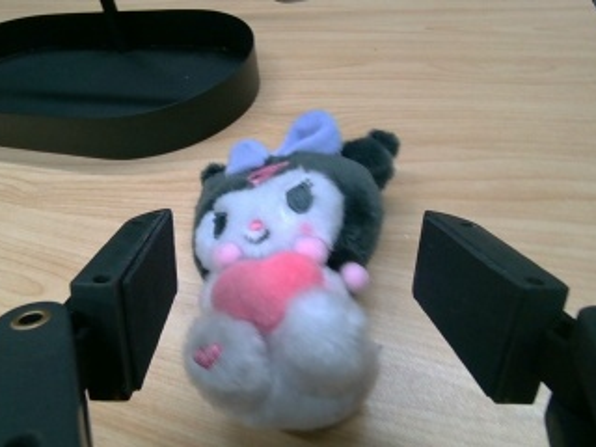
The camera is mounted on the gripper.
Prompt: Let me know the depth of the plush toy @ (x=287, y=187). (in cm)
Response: 13.7

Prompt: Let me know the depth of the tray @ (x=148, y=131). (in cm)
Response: 22.8

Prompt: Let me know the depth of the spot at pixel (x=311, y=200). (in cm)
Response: 13.3

